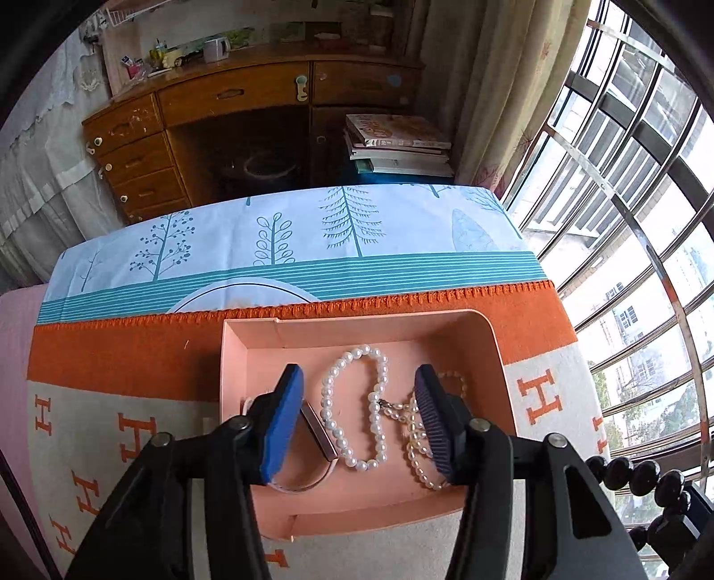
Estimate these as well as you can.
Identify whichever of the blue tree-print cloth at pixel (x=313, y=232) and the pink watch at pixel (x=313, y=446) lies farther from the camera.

blue tree-print cloth

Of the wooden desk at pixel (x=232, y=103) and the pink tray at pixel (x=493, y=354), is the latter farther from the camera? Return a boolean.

false

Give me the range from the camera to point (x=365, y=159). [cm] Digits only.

63.5

